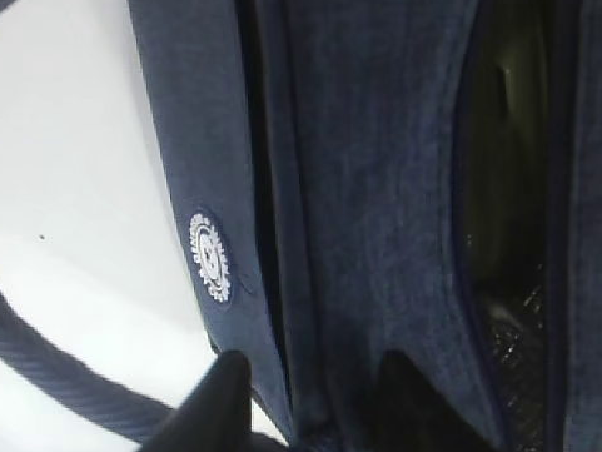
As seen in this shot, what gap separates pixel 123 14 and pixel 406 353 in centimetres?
22.0

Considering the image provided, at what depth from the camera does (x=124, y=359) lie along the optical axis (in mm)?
309

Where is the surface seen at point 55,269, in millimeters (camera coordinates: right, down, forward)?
(-115, 21, 291)

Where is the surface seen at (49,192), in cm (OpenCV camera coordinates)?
(-11.5, -1.5, 28.3)

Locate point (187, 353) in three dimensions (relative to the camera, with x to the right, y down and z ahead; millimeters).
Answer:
(-59, 66, 317)

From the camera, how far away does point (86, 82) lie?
0.911 ft

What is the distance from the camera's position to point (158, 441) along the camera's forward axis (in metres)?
0.085

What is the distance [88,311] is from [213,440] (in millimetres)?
233

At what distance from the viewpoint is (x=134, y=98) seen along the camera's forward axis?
0.284 metres

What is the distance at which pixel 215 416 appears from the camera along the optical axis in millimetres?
91

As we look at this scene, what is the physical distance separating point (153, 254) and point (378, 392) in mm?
211

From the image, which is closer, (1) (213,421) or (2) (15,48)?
(1) (213,421)

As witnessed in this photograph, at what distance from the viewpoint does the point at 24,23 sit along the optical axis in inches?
10.49

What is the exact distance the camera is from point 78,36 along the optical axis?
273 mm

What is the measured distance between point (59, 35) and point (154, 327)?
143mm

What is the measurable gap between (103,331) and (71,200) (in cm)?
6.6

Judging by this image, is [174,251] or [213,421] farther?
[174,251]

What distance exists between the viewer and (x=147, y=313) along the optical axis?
1.007 feet

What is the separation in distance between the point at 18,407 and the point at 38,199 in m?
0.103

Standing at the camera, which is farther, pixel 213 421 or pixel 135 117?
pixel 135 117

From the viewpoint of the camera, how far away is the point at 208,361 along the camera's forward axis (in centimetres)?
32.1
